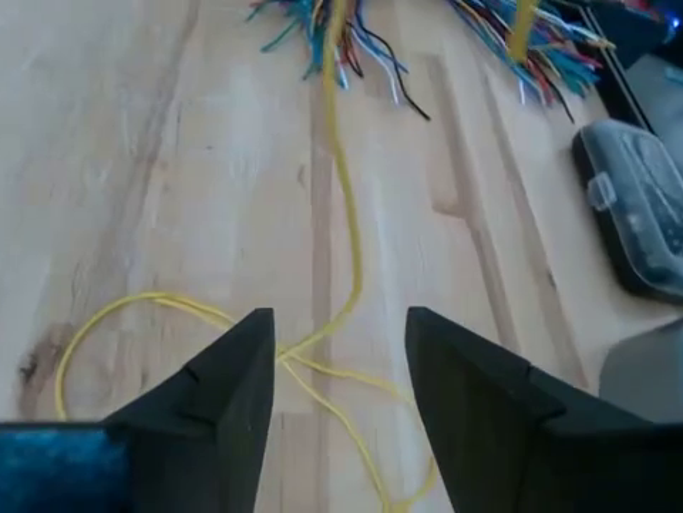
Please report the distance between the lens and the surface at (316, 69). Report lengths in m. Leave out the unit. 0.342
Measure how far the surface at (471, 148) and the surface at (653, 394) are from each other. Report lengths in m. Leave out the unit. 0.198
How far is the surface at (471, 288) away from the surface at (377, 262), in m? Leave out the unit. 0.063
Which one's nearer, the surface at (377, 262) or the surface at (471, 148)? surface at (377, 262)
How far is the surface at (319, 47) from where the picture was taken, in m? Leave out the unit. 0.351
